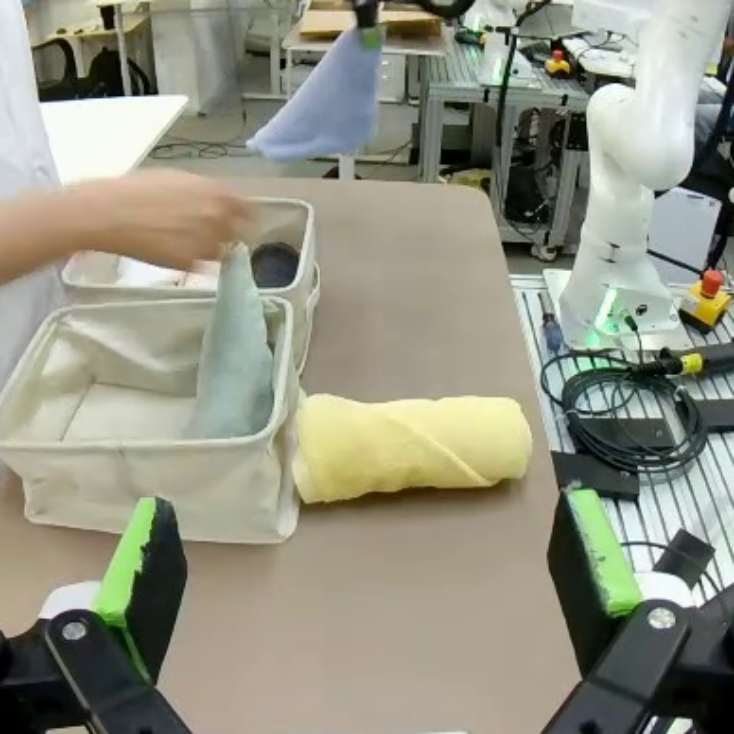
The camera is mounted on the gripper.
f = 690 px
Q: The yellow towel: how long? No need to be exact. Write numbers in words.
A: Nine inches.
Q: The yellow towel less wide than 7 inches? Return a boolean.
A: True
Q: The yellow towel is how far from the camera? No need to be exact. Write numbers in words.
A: Twenty-five inches.
